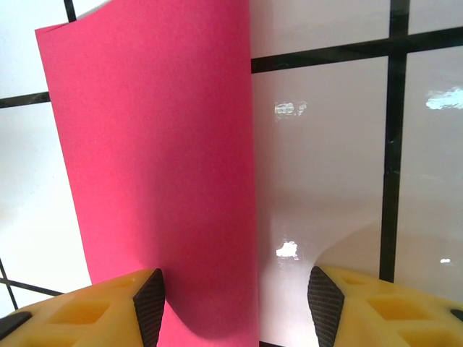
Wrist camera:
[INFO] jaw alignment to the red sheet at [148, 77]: Left by 27 millimeters, up by 61 millimeters
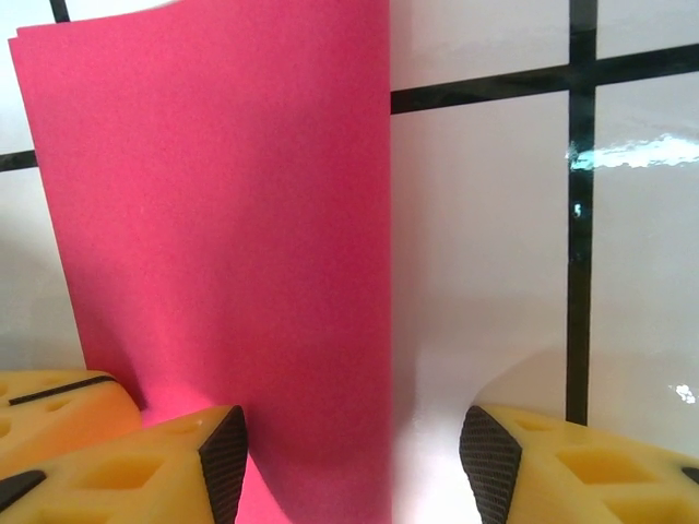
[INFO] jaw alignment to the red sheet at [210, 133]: Left by 30 millimeters, up by 58 millimeters
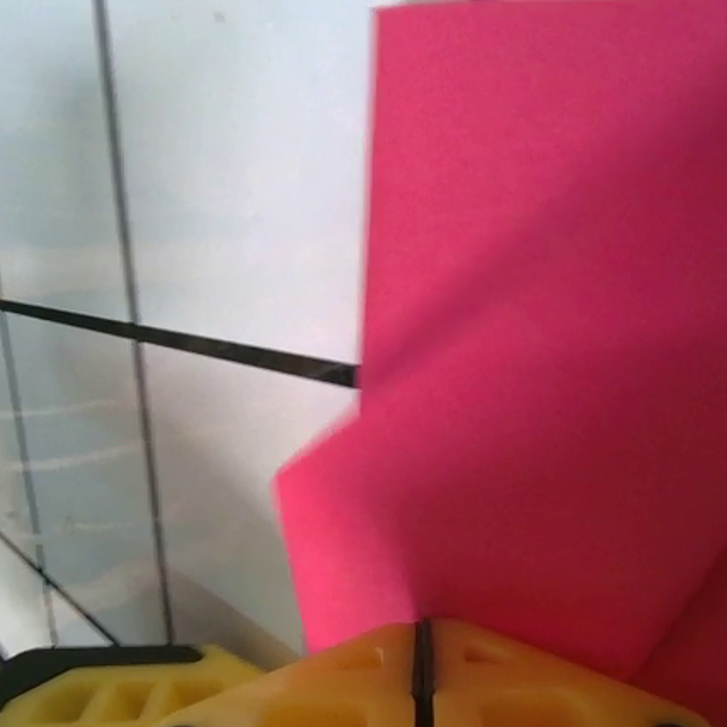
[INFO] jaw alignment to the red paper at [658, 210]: Right by 22 millimeters, up by 60 millimeters
